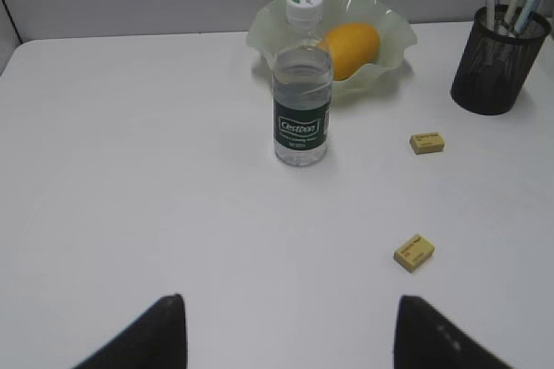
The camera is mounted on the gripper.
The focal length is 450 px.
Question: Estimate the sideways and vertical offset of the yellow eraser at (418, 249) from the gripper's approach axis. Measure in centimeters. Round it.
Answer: 11 to the right, 10 down

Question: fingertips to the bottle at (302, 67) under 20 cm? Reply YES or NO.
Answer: NO

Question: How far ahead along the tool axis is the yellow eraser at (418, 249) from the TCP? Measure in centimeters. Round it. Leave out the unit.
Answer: 26

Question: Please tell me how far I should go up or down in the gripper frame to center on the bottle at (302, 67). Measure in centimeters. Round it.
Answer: 5 up

